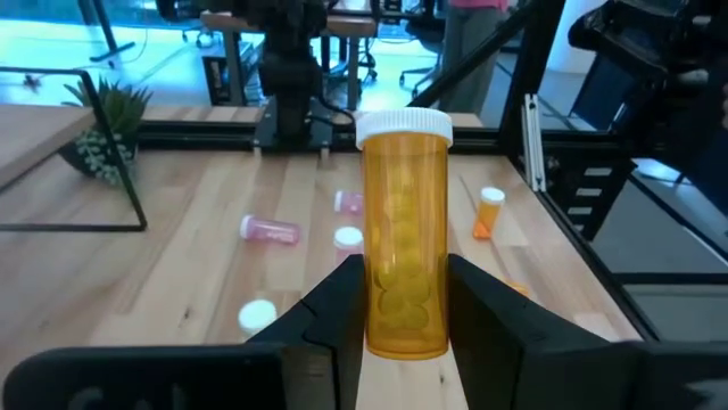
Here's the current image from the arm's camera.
<question>If a scanner read the photo column by column starting from the right, which would it reach first: the white cap seen at 411,120 or the pink bottle seen at 258,229?</question>
<answer>the white cap</answer>
<question>If you tore the picture into two strips with a vertical tear separating the white cap seen at 411,120 from the pink bottle seen at 258,229, which strip would the white cap seen at 411,120 be on, the left or right strip?</question>
<answer>right</answer>
